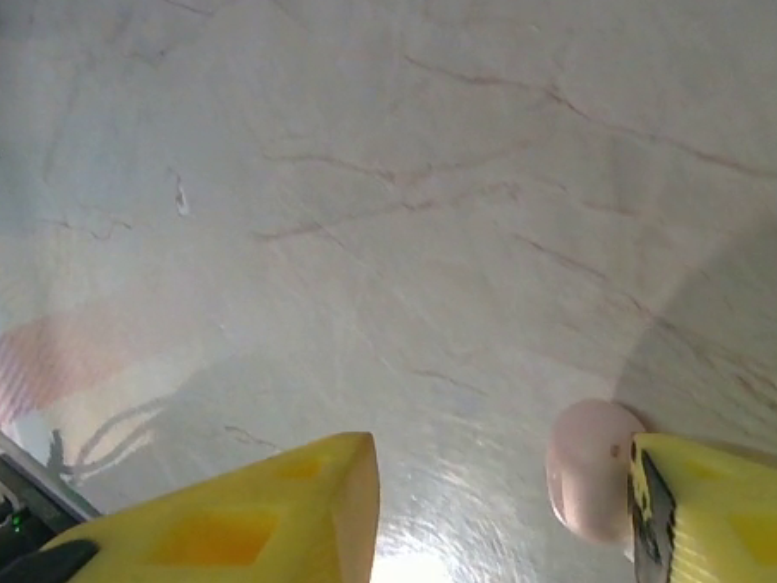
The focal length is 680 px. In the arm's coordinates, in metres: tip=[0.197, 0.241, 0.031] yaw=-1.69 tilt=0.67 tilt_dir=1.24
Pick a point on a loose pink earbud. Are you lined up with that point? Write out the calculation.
Loose pink earbud: pixel (590, 470)
Going straight down, the gripper lands at: (577, 401)
Gap right in the picture ~ 0.006 m
Gap up in the picture ~ -0.007 m
Picture right, in the arm's axes = (cos(yaw), sin(yaw)) = (cos(-1.69), sin(-1.69)) = (-0.119, -0.993)
Picture up, in the arm's axes = (-sin(yaw), cos(yaw)) = (0.993, -0.119)
Move = gap right * picture right + gap up * picture up = 0.006 * (-0.119, -0.993) + (-0.007) * (0.993, -0.119) = (-0.008, -0.005) m
New position = tip + move = (0.197, 0.241) + (-0.008, -0.005) = (0.189, 0.236) m
Distance to move = sqrt((-0.008)**2 + (-0.005)**2) = 0.009 m
Lined up (within 0.02 m)? 0.009 < 0.02, so yes
